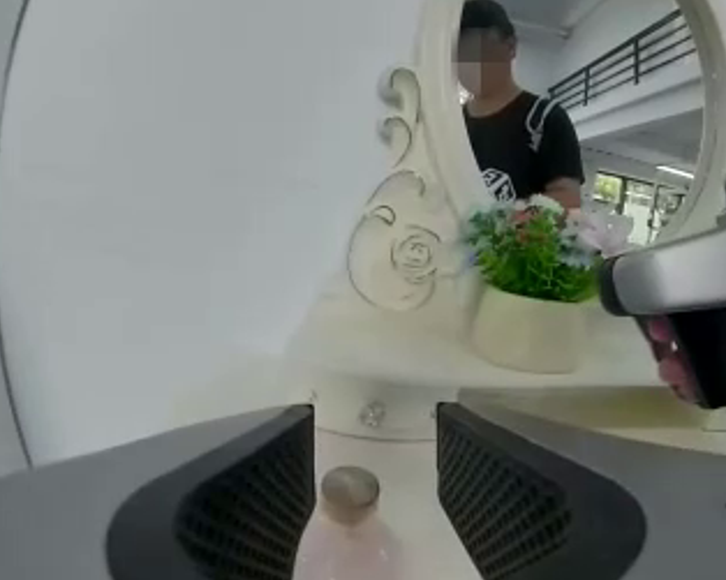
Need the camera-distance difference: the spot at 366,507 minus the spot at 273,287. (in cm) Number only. -29.9
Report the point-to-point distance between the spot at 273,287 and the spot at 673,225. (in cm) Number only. 61.2
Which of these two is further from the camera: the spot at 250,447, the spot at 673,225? spot at 673,225
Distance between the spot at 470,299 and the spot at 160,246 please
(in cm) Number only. 44.9
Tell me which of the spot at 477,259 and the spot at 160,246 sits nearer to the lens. spot at 477,259
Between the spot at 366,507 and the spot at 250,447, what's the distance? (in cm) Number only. 12.1
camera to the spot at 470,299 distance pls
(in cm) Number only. 42.2
